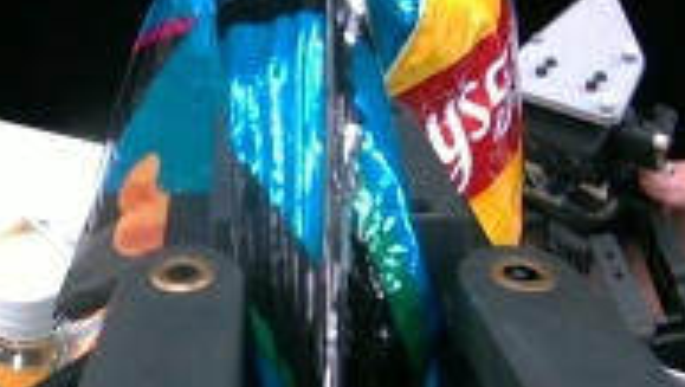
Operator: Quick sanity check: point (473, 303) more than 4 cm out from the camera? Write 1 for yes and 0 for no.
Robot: 1
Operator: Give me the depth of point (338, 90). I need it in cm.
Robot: 8.8 cm
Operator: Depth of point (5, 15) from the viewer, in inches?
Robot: 47.7 in
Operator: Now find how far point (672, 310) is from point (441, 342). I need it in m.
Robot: 0.259 m
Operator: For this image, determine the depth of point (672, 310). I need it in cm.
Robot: 31.6 cm
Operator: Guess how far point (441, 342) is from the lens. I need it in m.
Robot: 0.085 m
